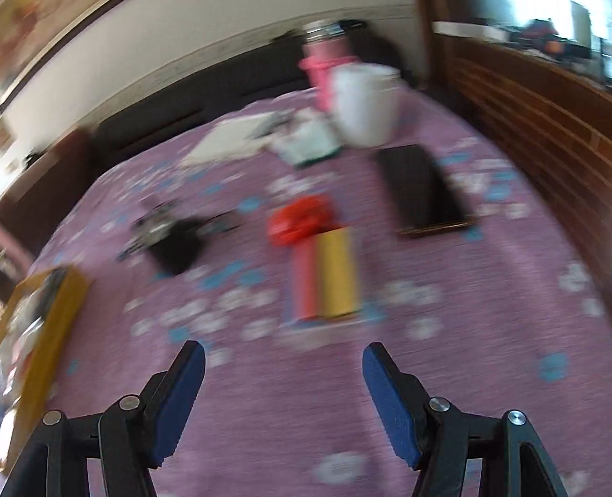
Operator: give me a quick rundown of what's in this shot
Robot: A two-fingered gripper is over a cloth-covered table with a red-and-yellow pack, a dark flat rectangular item, a white cup-like container and other small items, with dark seating behind.
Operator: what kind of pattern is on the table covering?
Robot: It has scattered white and blue flower-like spots.
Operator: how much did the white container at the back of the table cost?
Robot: I can't tell its price from a photo.
Operator: Tell me how far into the scene the spot at (183, 114) sits, measured from the camera. (in inches)
Robot: 53.6 inches
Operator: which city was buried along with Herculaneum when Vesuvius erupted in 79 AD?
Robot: Pompeii
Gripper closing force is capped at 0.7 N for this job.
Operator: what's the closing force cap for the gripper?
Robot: 0.7 N
